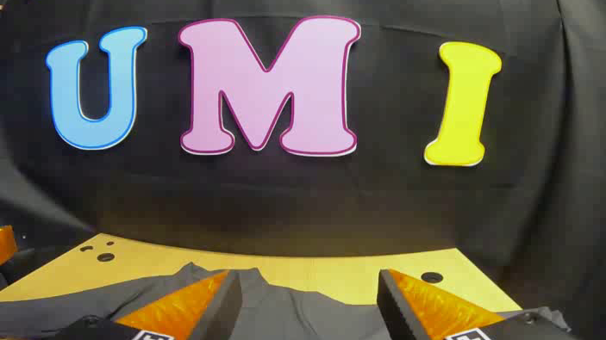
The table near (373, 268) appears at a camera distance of 0.613 m.
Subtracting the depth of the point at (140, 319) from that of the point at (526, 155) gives 0.491 m.
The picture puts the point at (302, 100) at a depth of 0.521 m.
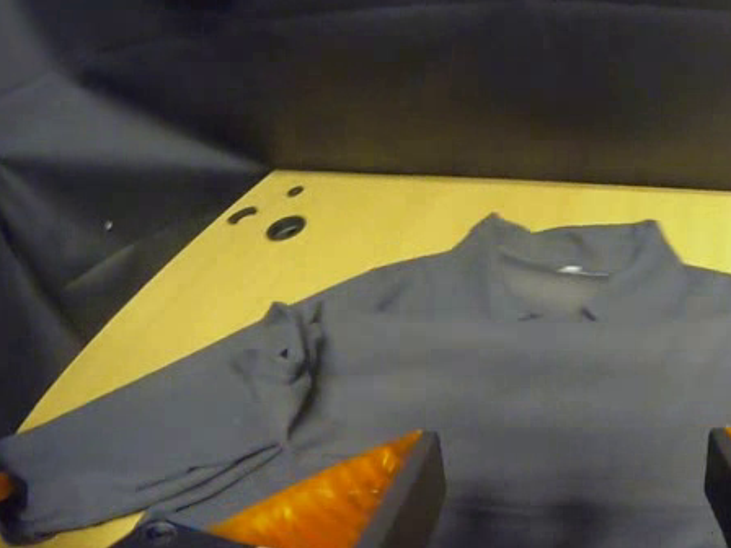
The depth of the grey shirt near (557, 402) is 0.337 m.
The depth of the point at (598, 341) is 0.363 m.
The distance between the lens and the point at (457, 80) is 0.472 m.
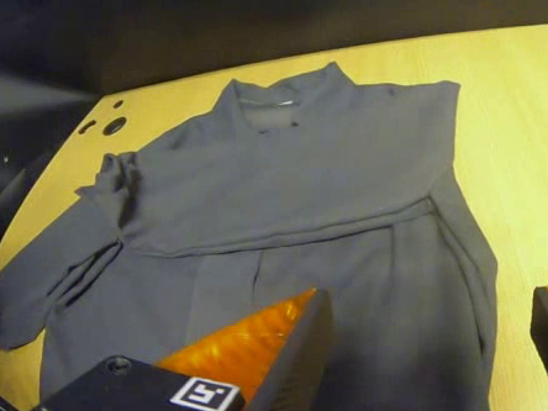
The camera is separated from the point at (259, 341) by 0.127 m.
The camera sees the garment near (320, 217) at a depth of 0.373 m.
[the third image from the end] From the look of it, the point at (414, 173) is 0.584 m from the camera.
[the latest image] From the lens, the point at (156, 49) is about 0.659 m away.
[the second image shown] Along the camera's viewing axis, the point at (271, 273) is 0.600 m out.
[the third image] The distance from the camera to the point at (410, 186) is 0.347 m.
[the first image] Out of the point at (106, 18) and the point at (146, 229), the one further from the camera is the point at (146, 229).
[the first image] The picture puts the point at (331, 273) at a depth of 0.607 m.
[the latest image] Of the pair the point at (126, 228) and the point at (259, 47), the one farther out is the point at (259, 47).
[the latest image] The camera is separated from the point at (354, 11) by 0.524 m.
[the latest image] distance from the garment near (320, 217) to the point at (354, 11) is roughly 0.379 m
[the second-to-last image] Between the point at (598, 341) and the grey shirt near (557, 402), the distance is 0.067 m.
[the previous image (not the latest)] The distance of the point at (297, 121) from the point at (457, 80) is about 0.240 m.
